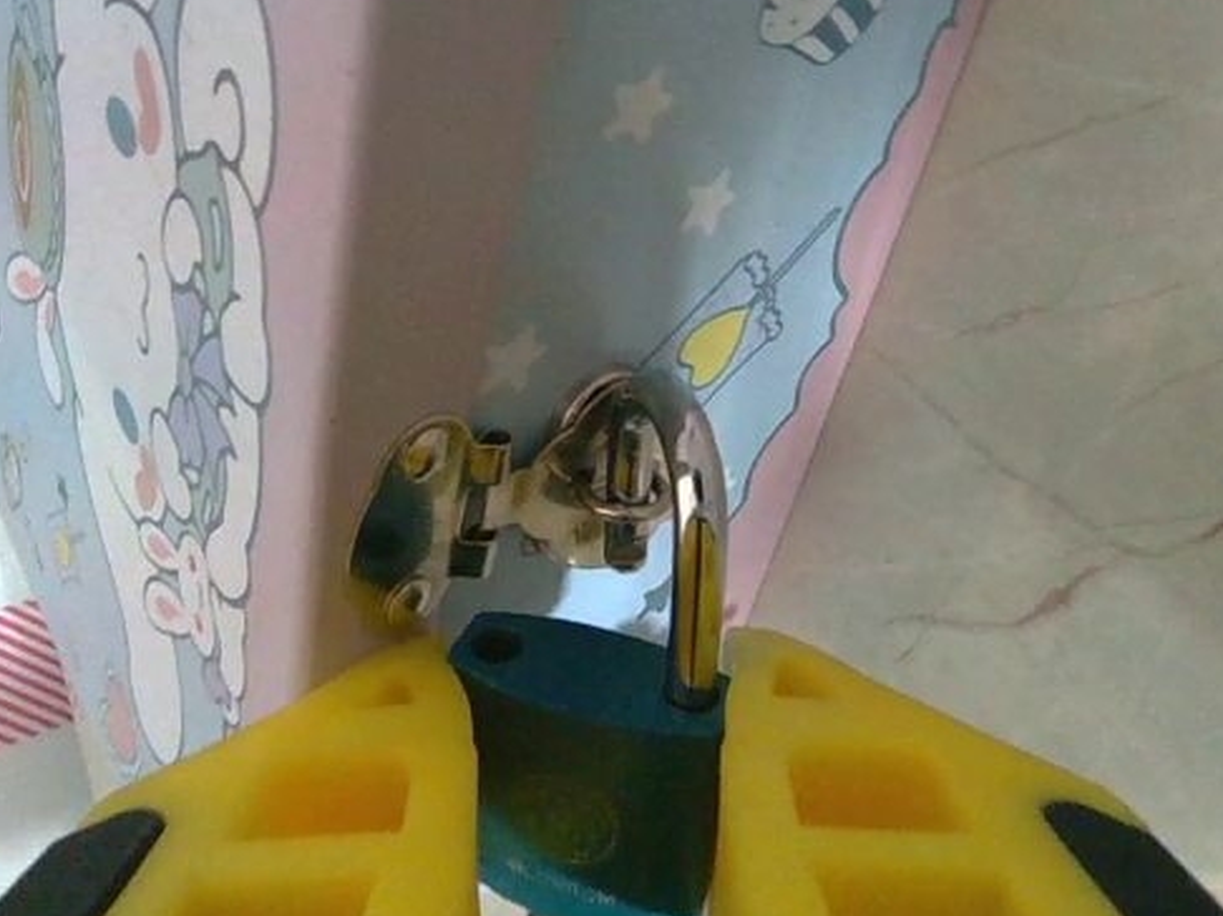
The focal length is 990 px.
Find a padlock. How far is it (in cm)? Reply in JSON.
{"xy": [600, 726], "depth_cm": 7.7}
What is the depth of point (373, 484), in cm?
7.9
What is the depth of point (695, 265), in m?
0.092
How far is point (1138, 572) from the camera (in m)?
0.102
